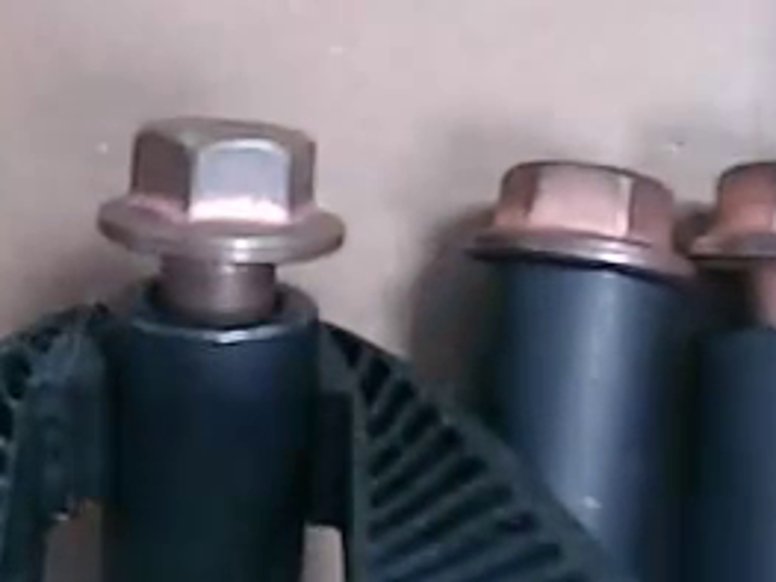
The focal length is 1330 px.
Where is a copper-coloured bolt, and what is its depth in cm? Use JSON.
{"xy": [562, 208], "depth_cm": 12.0}
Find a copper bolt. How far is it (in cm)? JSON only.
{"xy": [219, 208], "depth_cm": 11.5}
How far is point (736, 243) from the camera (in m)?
0.12
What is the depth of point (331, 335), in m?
0.13
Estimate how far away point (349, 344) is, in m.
0.13
